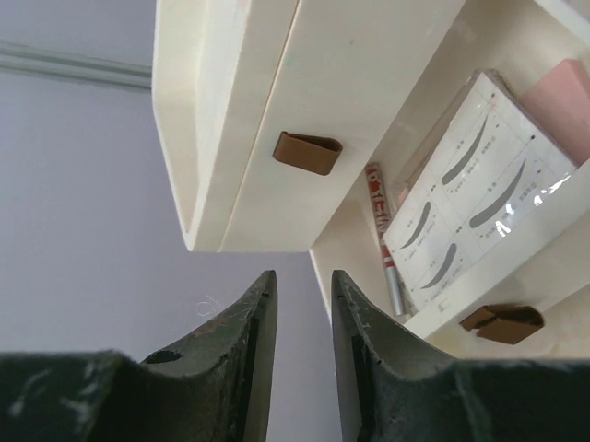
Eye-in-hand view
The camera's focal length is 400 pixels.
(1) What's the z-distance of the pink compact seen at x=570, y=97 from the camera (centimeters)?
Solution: Its depth is about 18.5 cm.
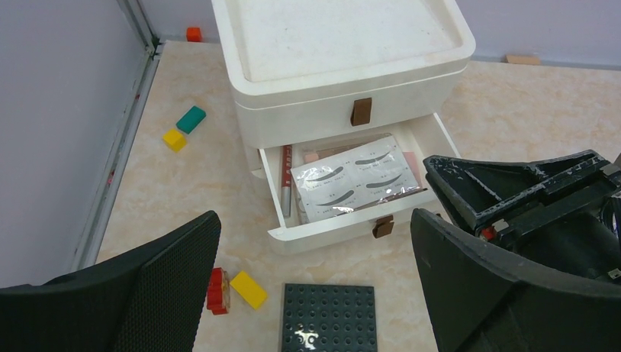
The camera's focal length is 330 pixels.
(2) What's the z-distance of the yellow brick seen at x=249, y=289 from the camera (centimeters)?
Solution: Its depth is about 44.6 cm.
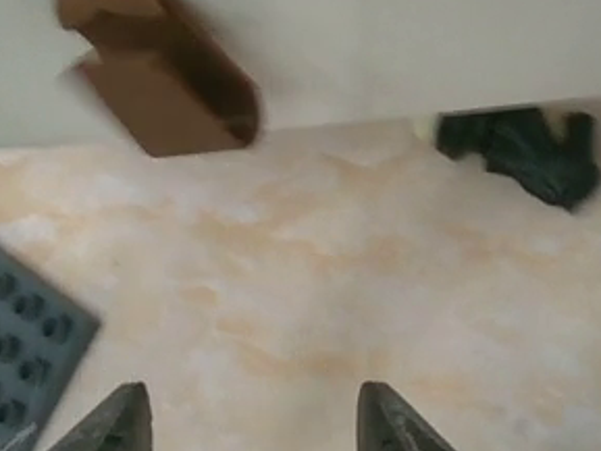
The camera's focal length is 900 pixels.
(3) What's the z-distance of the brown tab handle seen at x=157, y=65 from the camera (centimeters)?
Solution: Its depth is about 14.1 cm.
